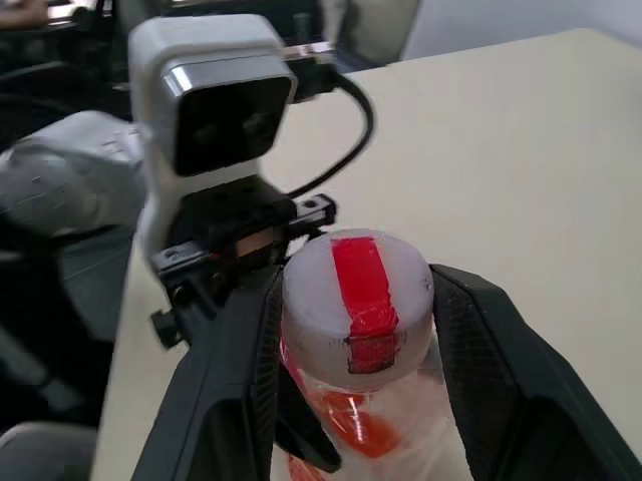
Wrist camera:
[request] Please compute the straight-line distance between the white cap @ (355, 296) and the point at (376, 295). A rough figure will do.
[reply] About 5 millimetres apart.
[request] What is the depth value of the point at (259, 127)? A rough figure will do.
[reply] Its depth is about 142 millimetres.
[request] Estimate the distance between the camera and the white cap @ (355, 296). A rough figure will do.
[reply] The depth is 91 millimetres.
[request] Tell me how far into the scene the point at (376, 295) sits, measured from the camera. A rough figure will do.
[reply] 91 millimetres or so.
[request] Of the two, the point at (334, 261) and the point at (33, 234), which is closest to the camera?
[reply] The point at (334, 261) is closer.
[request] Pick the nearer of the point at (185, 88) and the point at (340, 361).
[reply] Pretty sure it's the point at (340, 361).
